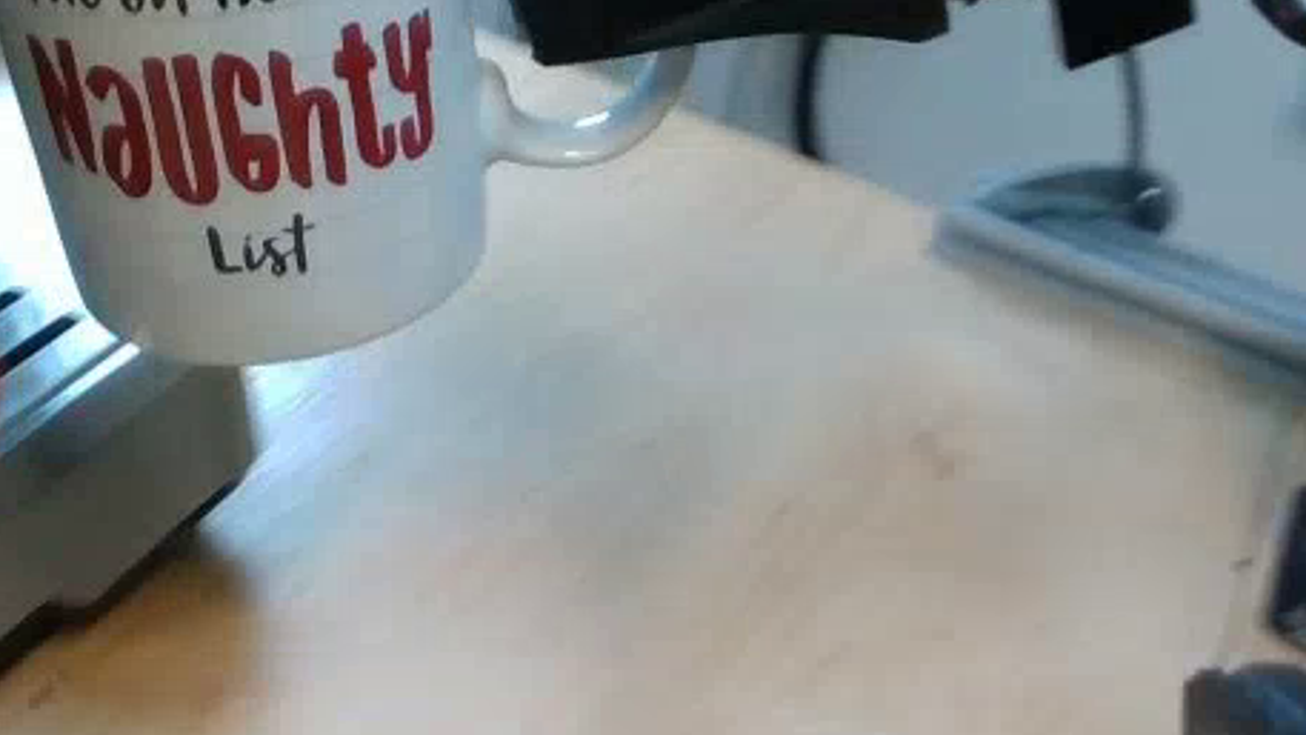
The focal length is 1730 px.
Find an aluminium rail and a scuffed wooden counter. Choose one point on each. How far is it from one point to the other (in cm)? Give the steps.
Aluminium rail: at (1164, 278), depth: about 60.3 cm
Scuffed wooden counter: at (750, 550), depth: about 47.2 cm
Difference in the image plane: about 18.0 cm
Depth difference = 60.3 - 47.2 = 13.1 cm
Straight-line distance = sqrt(difference in the image plane^2 + depth difference^2) = sqrt(18.0^2 + 13.1^2) = 22.3 cm
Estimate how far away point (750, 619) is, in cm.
45.0
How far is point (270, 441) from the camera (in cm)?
47.3
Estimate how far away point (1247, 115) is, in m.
1.206
